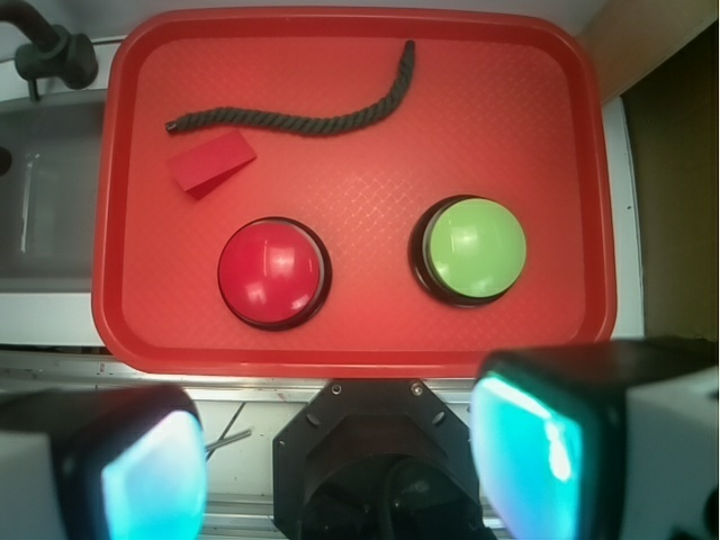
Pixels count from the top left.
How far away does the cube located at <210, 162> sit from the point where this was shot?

about 29.4 cm

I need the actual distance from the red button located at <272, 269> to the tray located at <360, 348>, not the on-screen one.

about 9.2 cm

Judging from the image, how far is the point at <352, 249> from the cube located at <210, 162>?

about 13.3 cm

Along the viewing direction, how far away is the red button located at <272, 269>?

about 26.7 cm

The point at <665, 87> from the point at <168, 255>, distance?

about 43.1 cm

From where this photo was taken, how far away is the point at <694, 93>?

about 24.5 cm

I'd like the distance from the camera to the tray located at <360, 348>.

about 29.2 cm

